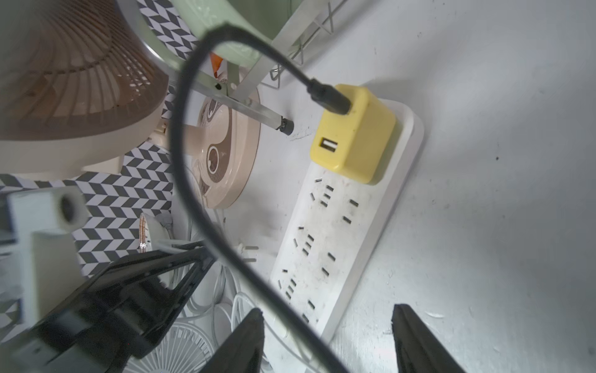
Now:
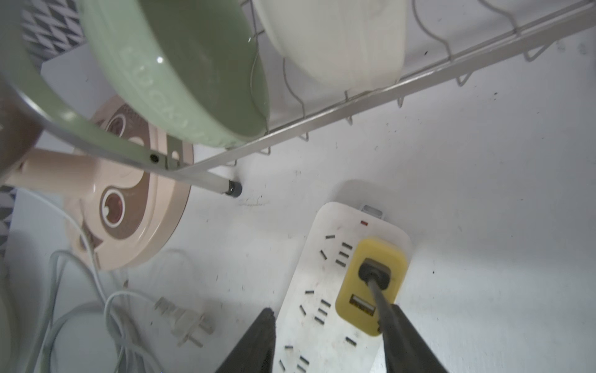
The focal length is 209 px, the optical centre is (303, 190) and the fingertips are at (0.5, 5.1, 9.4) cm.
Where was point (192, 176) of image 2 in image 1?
[251, 108]
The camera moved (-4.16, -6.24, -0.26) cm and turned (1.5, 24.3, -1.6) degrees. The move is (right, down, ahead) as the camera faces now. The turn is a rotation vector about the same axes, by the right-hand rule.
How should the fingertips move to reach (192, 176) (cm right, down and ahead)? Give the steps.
In image 1: (251, 108)
Lens distortion: small
With the camera's turn undone = (251, 108) rotated by (-1.5, -24.3, 1.6) degrees = (143, 93)
Shift in y = 93 - 176 = -83 px
Pixels from centre = 93 - 190 = -97 px
Depth = (focal length · move down - pixels from centre · move ahead) / shift = (209 · (-6.24) - (-97) · (-0.26)) / (-83) = (-1304.16 - 25.22) / (-83) = -1329.38 / (-83) = 16.0 cm
Right of the camera = (x - centre x) · depth / focal length = (192 - 303) · 16.0 / 209 = -8.5 cm
Down from the camera = (y - centre y) · depth / focal length = (176 - 190) · 16.0 / 209 = -1.1 cm
Offset = (right, down, depth) - fingertips = (-8.5, -1.1, 16.0) - (0.5, 5.1, 9.4) = (-9.0, -6.2, 6.6) cm
Is that point where the fingertips would close? no
